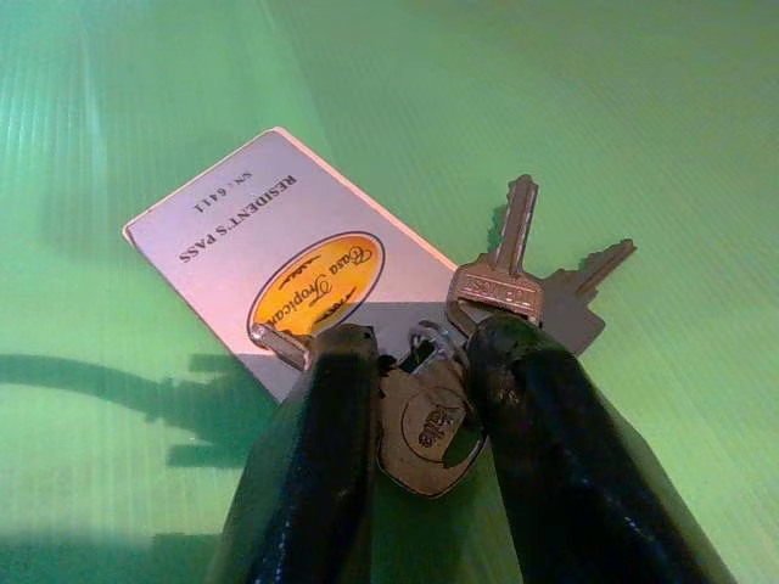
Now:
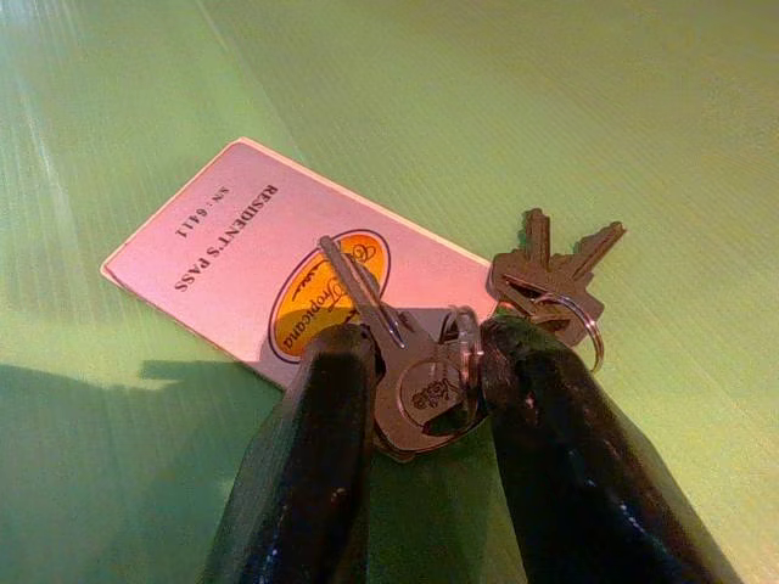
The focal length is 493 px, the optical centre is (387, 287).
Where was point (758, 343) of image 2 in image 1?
[757, 381]
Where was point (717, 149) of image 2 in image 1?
[758, 176]
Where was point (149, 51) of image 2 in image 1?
[202, 26]
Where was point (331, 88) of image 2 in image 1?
[367, 76]
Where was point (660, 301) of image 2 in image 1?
[658, 324]
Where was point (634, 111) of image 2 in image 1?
[674, 128]
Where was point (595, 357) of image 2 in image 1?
hidden
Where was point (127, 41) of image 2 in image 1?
[184, 16]
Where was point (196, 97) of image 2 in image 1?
[238, 74]
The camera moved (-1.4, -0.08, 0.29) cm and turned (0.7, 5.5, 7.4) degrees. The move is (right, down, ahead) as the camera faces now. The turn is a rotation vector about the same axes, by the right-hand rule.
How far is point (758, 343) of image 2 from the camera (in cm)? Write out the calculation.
In image 1: (757, 381)
Lens distortion: small
Without the rotation = (757, 381) rotated by (-0.7, -5.5, -7.4) degrees = (697, 338)
Parallax in x = 697 − 758 = -61 px
Pixels from centre = 697 − 387 = 310 px
Depth = (focal length × move right − pixels from centre × move ahead) ÷ parallax = (493 × (-1.4) − 310 × 0.29) ÷ (-61) = (-690.2 − 89.9) ÷ (-61) = -780.1 ÷ (-61) = 12.8 cm
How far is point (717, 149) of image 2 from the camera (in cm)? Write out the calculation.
In image 1: (758, 176)
Lens distortion: small
Without the rotation = (758, 176) rotated by (-0.7, -5.5, -7.4) degrees = (672, 148)
Parallax in x = 672 − 717 = -45 px
Pixels from centre = 672 − 387 = 285 px
Depth = (focal length × move right − pixels from centre × move ahead) ÷ parallax = (493 × (-1.4) − 285 × 0.29) ÷ (-45) = (-690.2 − 82.65) ÷ (-45) = -772.85 ÷ (-45) = 17.2 cm
